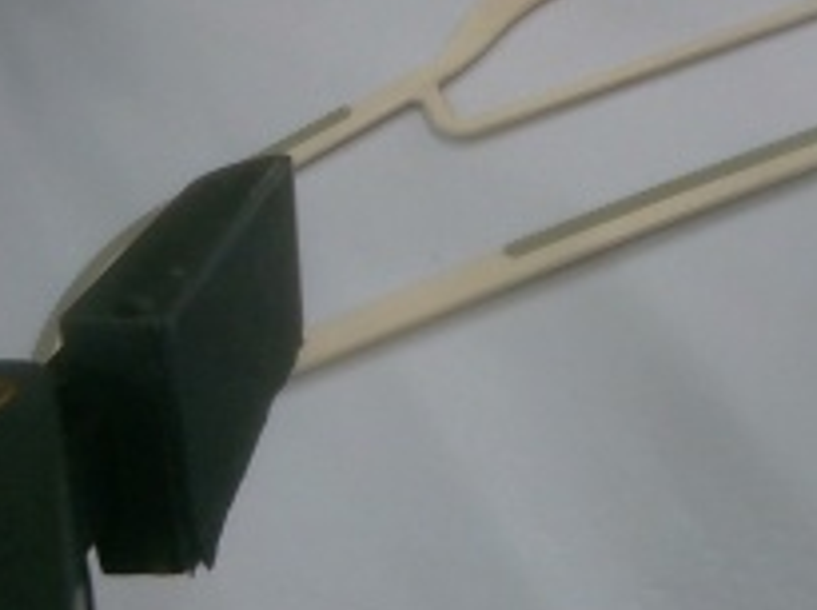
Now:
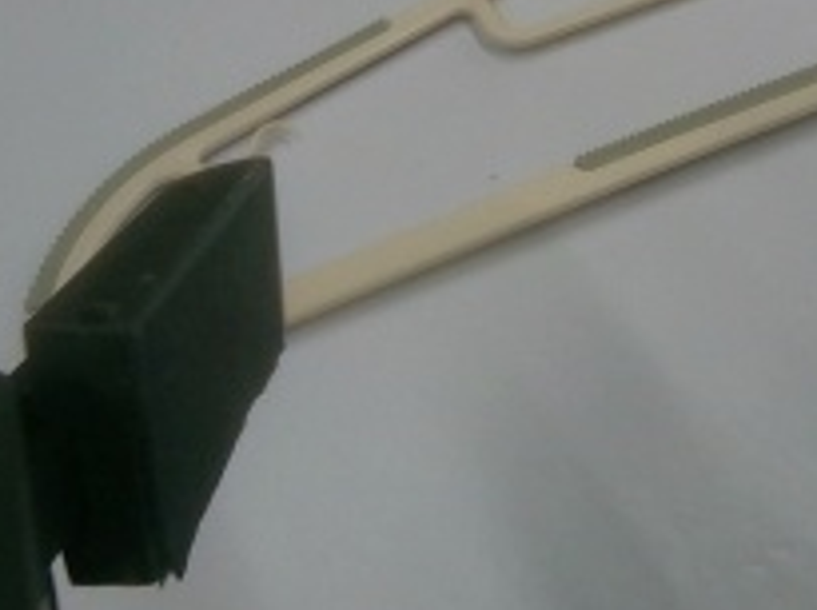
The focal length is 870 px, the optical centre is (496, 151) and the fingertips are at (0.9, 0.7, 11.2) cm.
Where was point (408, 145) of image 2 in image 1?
[363, 227]
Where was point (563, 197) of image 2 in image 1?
[501, 276]
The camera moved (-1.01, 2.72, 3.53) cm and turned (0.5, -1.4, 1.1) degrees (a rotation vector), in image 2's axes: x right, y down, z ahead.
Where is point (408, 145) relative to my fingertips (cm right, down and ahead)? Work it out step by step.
In image 1: (363, 227)
Lens distortion: small
Corrected for the turn = (363, 227) rotated by (-0.5, 1.4, -1.1) degrees = (386, 237)
Parallax in y = 237 − 145 = 92 px
Pixels from centre = 237 − 151 = 86 px
Depth = (focal length × move down − pixels from centre × move ahead) / parallax = (870 × 2.72 − 86 × 3.53) / 92 = (2366.4 − 303.58) / 92 = 2062.82 / 92 = 22.4 cm
Right of the camera = (x − centre x) × depth / focal length = (408 − 496) × 22.4 / 870 = -2.3 cm
Down from the camera = (y − centre y) × depth / focal length = (145 − 151) × 22.4 / 870 = -0.2 cm
Offset = (right, down, depth) − fingertips = (-2.3, -0.2, 22.4) − (0.9, 0.7, 11.2) = (-3.2, -0.9, 11.2) cm
If I closed now, would that point be between the fingertips? no
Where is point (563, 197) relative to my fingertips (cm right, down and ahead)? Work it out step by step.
In image 1: (501, 276)
Lens distortion: small
Corrected for the turn = (501, 276) rotated by (-0.5, 1.4, -1.1) degrees = (525, 283)
Parallax in y = 283 − 197 = 86 px
Pixels from centre = 283 − 151 = 132 px
Depth = (focal length × move down − pixels from centre × move ahead) / parallax = (870 × 2.72 − 132 × 3.53) / 86 = (2366.4 − 465.96) / 86 = 1900.44 / 86 = 22.1 cm
Right of the camera = (x − centre x) × depth / focal length = (563 − 496) × 22.1 / 870 = 1.7 cm
Down from the camera = (y − centre y) × depth / focal length = (197 − 151) × 22.1 / 870 = 1.2 cm
Offset = (right, down, depth) − fingertips = (1.7, 1.2, 22.1) − (0.9, 0.7, 11.2) = (0.8, 0.5, 10.9) cm
If I closed now, would that point be between the fingertips? no
